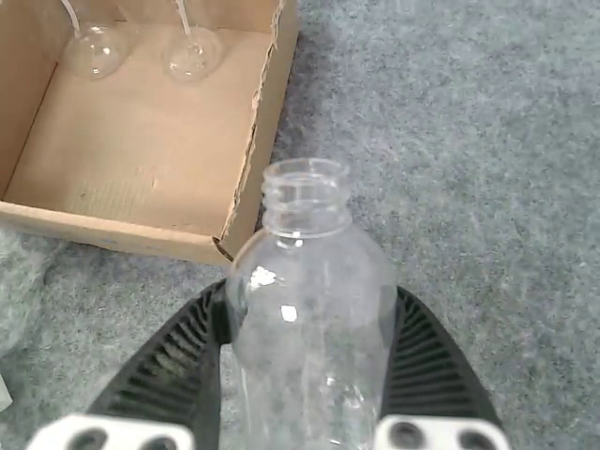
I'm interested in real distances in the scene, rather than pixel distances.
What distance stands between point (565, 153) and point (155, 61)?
0.250 m

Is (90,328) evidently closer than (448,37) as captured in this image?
Yes

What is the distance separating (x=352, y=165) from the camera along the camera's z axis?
237 mm

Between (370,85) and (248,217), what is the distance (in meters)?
0.115

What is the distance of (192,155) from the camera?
0.811ft

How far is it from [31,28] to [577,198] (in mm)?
320

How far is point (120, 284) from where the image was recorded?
22.8 centimetres

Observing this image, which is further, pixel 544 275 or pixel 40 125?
pixel 40 125

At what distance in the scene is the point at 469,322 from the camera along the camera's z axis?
20.2 centimetres

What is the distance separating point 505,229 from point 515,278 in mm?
26

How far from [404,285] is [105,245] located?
0.502 feet

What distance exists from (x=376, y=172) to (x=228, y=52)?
0.125 m

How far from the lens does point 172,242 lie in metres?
0.175

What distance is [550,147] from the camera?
22.8cm

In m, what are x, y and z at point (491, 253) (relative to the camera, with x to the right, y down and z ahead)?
(0.091, 0.014, 0.212)

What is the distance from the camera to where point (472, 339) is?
20.0cm

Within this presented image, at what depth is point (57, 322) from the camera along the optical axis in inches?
8.88

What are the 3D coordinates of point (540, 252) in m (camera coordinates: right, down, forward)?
(0.114, 0.013, 0.210)

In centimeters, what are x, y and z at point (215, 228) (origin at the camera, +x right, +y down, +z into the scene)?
(-5.2, 0.1, 23.1)

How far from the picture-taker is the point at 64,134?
0.262 meters

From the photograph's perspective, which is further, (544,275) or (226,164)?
(226,164)
